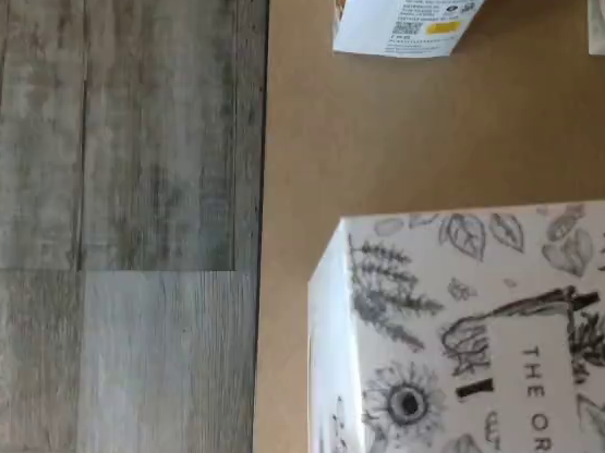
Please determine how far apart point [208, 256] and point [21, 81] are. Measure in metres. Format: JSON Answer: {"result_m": 0.149}
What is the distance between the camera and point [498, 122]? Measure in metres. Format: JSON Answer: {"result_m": 0.318}
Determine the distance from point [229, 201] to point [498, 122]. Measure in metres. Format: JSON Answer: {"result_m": 0.156}
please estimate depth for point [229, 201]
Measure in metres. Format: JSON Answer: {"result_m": 0.382}
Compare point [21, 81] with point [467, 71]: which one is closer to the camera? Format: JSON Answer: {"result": "point [467, 71]"}
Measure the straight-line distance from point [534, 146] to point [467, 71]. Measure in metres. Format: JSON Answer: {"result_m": 0.049}
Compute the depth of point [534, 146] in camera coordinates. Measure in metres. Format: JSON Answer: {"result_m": 0.316}
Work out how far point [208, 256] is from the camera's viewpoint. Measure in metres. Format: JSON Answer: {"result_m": 0.377}
